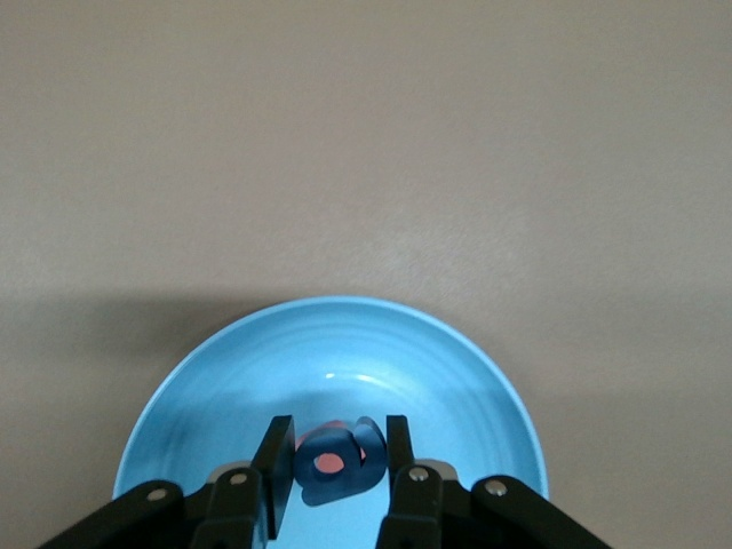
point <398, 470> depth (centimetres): 12.2
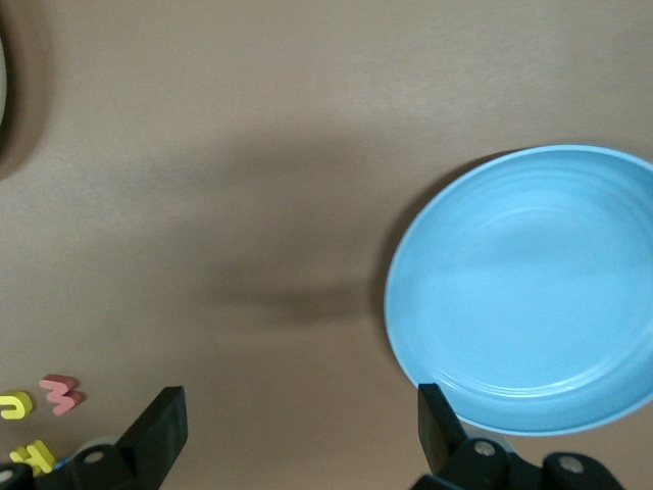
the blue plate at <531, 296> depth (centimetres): 26.7
